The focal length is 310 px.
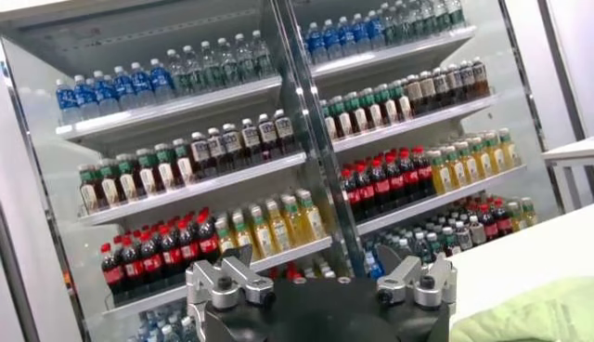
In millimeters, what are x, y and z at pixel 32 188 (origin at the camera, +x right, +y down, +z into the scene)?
(-1422, 75, 1606)

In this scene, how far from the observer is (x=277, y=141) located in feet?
4.214

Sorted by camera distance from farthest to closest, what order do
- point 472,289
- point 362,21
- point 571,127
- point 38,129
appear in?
1. point 571,127
2. point 362,21
3. point 38,129
4. point 472,289

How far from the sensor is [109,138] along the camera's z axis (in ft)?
4.306

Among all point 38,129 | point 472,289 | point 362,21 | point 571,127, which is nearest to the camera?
point 472,289

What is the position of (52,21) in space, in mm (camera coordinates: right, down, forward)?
(-875, -536, 1067)

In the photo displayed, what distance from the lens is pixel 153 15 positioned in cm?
115.1

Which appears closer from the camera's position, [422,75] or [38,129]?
[38,129]

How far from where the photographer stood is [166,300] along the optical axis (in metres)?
1.128

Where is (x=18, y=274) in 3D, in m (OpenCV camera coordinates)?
(-1.454, 0.517, 1.559)

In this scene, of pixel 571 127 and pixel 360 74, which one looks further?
pixel 571 127

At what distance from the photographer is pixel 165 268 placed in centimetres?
114.8

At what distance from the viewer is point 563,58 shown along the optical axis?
2.109 metres

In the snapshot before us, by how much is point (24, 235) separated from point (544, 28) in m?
3.491

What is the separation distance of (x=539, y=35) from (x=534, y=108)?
125.2 cm

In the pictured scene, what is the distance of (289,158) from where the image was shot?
4.078ft

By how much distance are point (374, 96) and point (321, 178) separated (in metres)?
0.481

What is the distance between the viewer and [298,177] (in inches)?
58.56

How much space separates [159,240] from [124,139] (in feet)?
1.777

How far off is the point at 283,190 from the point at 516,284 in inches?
44.59

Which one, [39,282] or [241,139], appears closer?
[241,139]

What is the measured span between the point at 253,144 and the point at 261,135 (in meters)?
0.050

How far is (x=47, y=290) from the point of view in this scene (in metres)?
1.593
